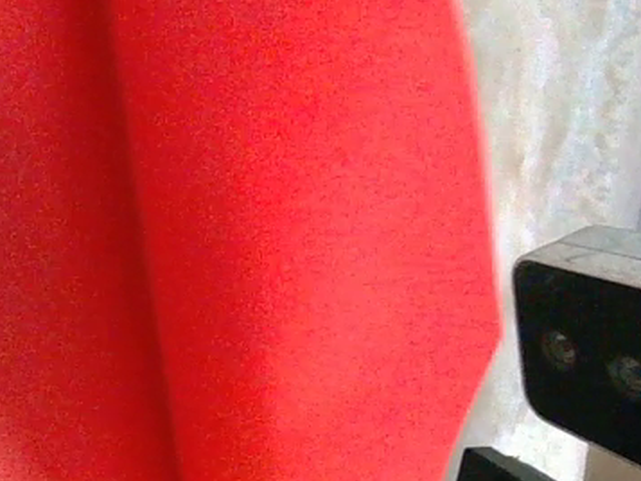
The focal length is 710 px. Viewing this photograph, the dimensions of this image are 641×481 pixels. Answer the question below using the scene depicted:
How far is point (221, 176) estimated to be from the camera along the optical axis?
0.082 meters

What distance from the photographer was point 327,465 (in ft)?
0.315

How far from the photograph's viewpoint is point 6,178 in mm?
65

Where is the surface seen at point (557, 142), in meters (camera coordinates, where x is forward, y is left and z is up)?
(0.279, -0.090, 0.036)

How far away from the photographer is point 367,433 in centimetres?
10.1

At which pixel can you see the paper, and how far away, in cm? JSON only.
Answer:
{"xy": [78, 205], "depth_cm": 7.3}

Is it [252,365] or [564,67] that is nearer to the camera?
[252,365]

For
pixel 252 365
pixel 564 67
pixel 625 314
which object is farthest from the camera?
pixel 564 67

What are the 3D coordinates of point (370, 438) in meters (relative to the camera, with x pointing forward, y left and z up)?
(0.101, -0.007, -0.029)

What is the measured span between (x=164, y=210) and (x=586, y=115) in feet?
0.913

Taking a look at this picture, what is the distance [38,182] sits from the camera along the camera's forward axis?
0.224 feet

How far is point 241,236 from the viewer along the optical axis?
0.276 feet

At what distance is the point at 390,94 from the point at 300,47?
15mm

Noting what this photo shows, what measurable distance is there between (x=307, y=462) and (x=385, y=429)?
15 millimetres

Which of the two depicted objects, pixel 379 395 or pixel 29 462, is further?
pixel 379 395

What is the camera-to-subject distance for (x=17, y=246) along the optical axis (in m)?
0.066

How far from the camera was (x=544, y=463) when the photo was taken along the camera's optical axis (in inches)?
14.20
